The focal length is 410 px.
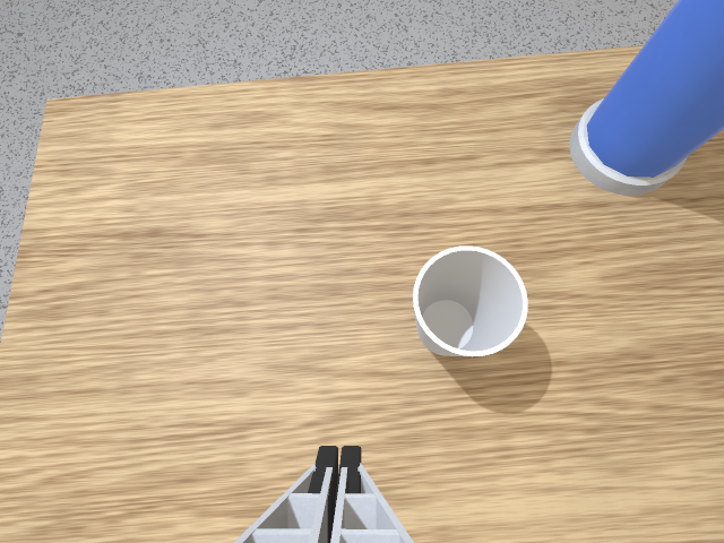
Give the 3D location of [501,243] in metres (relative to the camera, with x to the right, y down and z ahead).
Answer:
(0.117, -0.023, 0.346)

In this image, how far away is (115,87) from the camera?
4.274 feet

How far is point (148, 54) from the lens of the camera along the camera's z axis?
133.8 centimetres

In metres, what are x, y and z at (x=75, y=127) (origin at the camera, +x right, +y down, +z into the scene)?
(-0.276, -0.139, 0.399)

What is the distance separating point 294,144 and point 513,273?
23.7 cm

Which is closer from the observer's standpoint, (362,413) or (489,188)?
(362,413)

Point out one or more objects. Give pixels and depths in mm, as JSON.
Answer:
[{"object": "cup", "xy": [468, 302], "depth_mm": 315}]

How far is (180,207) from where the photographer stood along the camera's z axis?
368mm

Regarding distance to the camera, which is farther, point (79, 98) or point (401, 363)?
point (79, 98)

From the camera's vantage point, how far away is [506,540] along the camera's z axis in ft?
0.92

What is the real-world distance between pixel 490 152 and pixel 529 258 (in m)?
0.10

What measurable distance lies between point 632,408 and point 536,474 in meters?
0.09

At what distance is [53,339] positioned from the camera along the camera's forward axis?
0.34 metres

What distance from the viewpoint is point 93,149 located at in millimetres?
390

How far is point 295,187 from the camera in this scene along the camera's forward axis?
1.213ft

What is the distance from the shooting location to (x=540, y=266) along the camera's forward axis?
13.34 inches

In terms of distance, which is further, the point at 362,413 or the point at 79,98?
the point at 79,98

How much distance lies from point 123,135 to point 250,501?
1.124 ft
